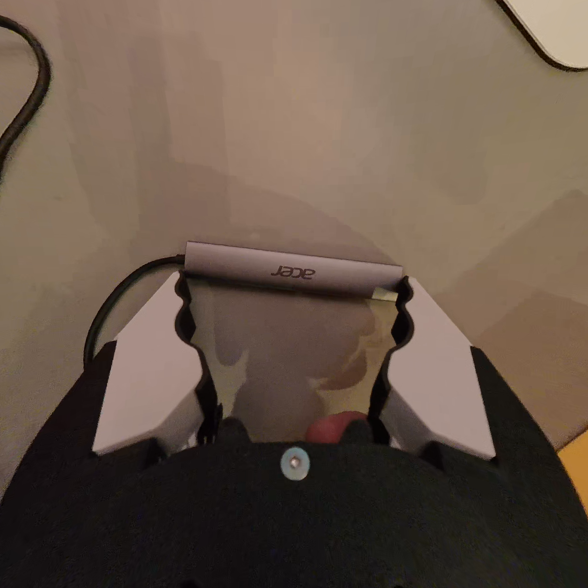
How far apart are the spot at (533, 333) and the grey hub at (286, 265) in real space, point to point?
1: 2.1 centimetres
2: 7.9 centimetres
3: 4.1 centimetres
4: 15.5 centimetres
4: 15.5 centimetres
Say the depth of the grey hub at (286, 265).
1: 3.3 centimetres
2: 6.7 centimetres
3: 13.8 centimetres
4: 1.6 centimetres
3: 13.8 centimetres
How far does the camera sit from the spot at (524, 261)?
1: 3.8 centimetres
2: 14.7 centimetres
3: 9.4 centimetres
4: 6.0 centimetres
2: 14.7 centimetres
What is the Euclidean distance between the spot at (412, 381) and the spot at (241, 62)?
1: 26.3 centimetres
2: 18.2 centimetres
2: 18.2 centimetres
The spot at (533, 333) and the spot at (412, 381): which one is nearer to the camera?
1: the spot at (412, 381)
2: the spot at (533, 333)
1: the spot at (412, 381)
How far is the spot at (524, 261) away from the spot at (145, 258)?
1: 42.7 centimetres
2: 22.5 centimetres
2: 22.5 centimetres
closer to camera: the spot at (565, 587) or the spot at (575, 20)?
1: the spot at (575, 20)
2: the spot at (565, 587)
2: the spot at (565, 587)
